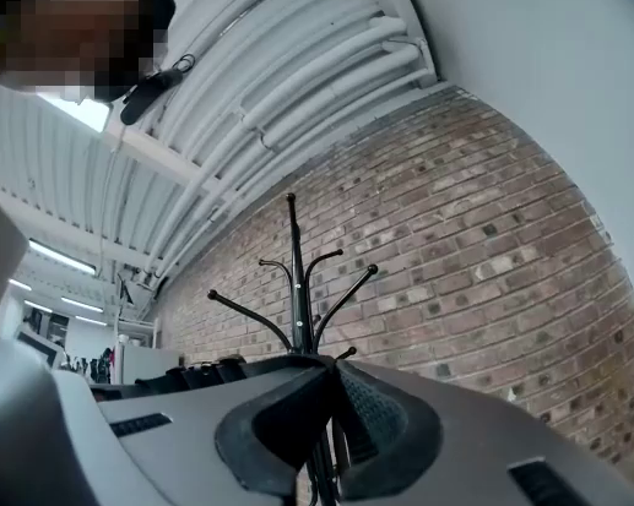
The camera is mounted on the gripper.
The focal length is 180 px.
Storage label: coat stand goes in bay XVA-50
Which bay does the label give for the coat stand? Bay XVA-50
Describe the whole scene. The camera looks up from a low angle inside a large room with a white ribbed ceiling, pipes and bright strip lights. Dark gripper fingers and grey casing fill the bottom of the view, and a black stand with curved arms rises behind them. Part of the top left corner is blurred out with blocky pixels.
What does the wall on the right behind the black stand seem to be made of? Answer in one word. Brick
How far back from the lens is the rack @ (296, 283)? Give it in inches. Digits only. 17.7
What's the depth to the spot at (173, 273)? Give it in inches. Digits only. 95.9
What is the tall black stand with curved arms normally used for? It is normally used for hanging up coats, hats or bags.
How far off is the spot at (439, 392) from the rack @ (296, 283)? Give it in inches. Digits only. 16.2
